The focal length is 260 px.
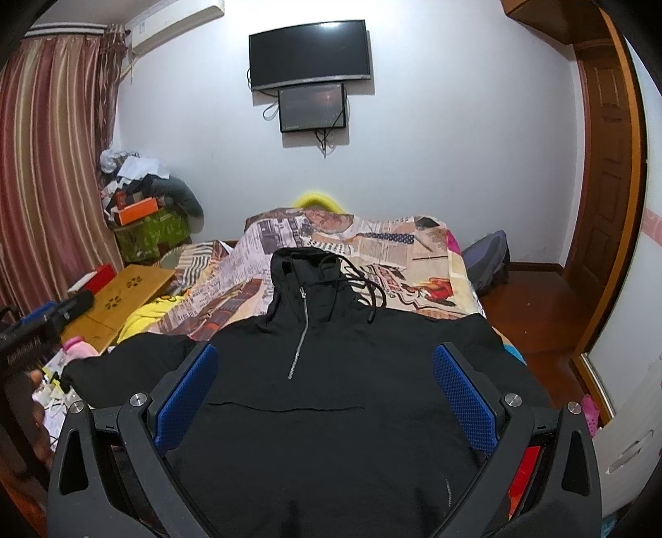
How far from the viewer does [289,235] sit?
0.824 m

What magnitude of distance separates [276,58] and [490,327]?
64.81 inches

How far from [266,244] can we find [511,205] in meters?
1.671

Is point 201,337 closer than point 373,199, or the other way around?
point 201,337

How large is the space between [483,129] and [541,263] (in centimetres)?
120.3

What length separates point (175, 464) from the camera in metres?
0.211

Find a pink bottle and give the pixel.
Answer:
[77, 346]

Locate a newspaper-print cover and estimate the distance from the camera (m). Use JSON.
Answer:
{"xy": [372, 244], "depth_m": 0.812}

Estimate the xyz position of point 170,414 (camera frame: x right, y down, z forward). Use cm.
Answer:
(-5.1, 4.7, 6.4)

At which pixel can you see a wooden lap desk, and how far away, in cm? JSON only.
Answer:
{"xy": [120, 294], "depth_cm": 73.2}

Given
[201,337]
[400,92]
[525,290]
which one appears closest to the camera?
[201,337]

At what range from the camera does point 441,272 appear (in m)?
0.736

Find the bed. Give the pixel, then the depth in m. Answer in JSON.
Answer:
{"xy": [414, 253], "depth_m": 0.797}

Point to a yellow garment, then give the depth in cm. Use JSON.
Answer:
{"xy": [145, 315], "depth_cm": 52.4}

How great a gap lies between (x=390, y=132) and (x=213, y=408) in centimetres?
155.6

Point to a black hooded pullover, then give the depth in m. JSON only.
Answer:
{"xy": [323, 393], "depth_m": 0.310}

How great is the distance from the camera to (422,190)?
1.469 meters

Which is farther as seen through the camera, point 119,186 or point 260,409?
point 119,186

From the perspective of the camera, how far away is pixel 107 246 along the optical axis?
132.5cm

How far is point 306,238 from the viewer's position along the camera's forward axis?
830mm

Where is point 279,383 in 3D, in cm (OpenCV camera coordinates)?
(-6.5, 15.9, 34.6)

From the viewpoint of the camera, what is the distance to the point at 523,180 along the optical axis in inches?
50.30

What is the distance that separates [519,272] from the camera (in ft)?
5.135
